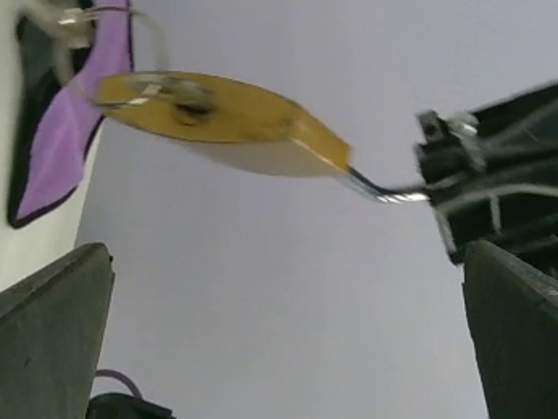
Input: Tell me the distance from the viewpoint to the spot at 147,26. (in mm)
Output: 713 millimetres
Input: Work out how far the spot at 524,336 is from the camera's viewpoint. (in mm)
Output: 108 millimetres
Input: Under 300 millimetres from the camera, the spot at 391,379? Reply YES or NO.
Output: NO
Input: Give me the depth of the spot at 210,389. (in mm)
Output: 787 millimetres
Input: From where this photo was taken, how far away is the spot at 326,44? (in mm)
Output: 731 millimetres
